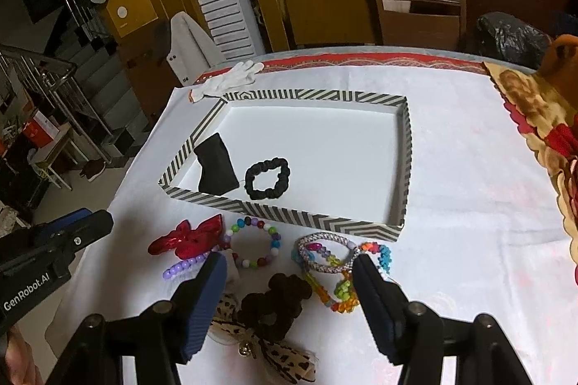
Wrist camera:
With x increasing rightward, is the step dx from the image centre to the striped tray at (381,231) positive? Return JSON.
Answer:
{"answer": "yes"}
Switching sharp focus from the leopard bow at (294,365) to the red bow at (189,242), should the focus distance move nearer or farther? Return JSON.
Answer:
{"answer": "farther"}
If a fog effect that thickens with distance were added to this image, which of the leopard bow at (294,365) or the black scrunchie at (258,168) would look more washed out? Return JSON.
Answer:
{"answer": "the black scrunchie"}
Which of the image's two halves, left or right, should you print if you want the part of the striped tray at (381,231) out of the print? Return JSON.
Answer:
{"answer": "left"}
